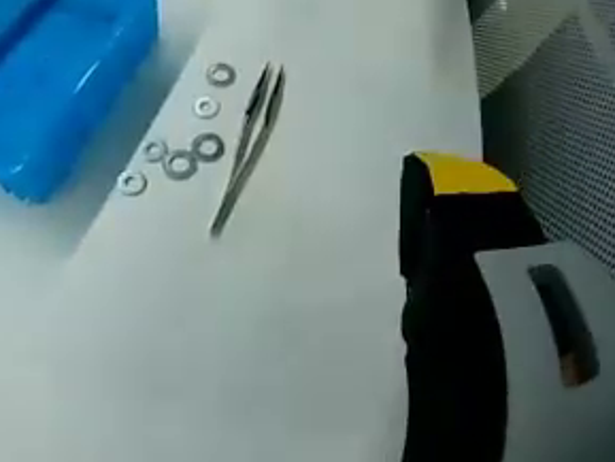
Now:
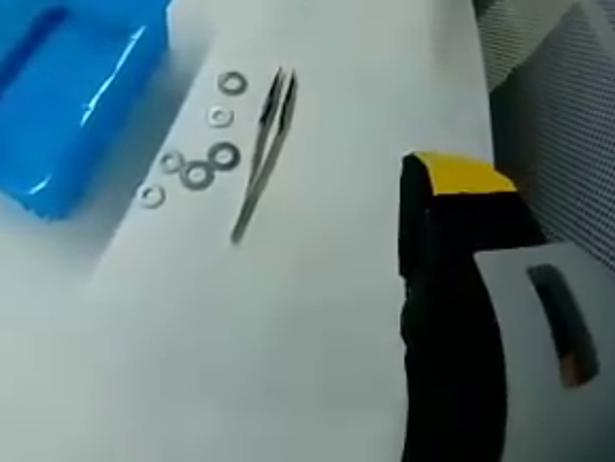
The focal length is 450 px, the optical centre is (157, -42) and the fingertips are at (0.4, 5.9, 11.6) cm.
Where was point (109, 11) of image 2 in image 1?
out of view
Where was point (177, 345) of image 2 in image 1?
[154, 336]
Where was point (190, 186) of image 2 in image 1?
[172, 175]
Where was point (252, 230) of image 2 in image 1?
[233, 223]
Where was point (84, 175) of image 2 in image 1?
[67, 160]
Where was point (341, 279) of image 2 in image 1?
[330, 278]
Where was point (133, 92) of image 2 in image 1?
[120, 79]
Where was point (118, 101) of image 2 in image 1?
[104, 86]
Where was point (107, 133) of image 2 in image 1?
[92, 118]
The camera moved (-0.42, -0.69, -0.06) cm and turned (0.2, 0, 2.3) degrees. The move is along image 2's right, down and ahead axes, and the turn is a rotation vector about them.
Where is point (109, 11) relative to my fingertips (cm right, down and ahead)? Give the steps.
In image 1: out of view, so can't triangulate
Estimated depth ≈ 32.9 cm
Right of the camera = (x − centre x) × depth ÷ focal length = (109 − 157) × 32.9 ÷ 450 = -3.5 cm
Down from the camera = (y − centre y) × depth ÷ focal length = (11 − (-42)) × 32.9 ÷ 450 = 3.9 cm
Offset = (right, down, depth) − fingertips = (-3.5, 3.9, 32.9) − (0.4, 5.9, 11.6) = (-3.9, -2.0, 21.3) cm
If I closed now, would that point be between the fingertips? no
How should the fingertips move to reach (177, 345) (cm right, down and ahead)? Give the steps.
In image 1: (154, 336)
Lens distortion: too large to triangulate
Estimated depth ≈ 15.5 cm
Right of the camera ≈ 1.0 cm
Down from the camera ≈ 18.4 cm
Offset = (right, down, depth) − fingertips = (1.0, 18.4, 15.5) − (0.4, 5.9, 11.6) = (0.6, 12.5, 3.9) cm
If I closed now, would that point be between the fingertips? no
